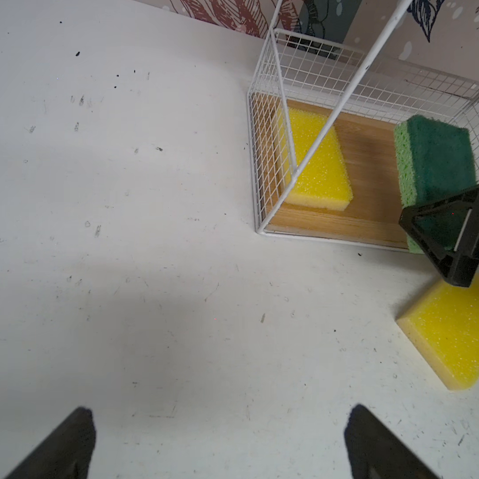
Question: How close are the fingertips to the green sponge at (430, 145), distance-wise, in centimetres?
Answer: Around 28.9 centimetres

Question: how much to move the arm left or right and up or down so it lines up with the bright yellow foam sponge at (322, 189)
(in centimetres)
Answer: Right: 10.6 centimetres / up: 0.4 centimetres

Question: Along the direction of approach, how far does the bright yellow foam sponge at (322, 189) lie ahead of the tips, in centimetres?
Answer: Around 22.5 centimetres

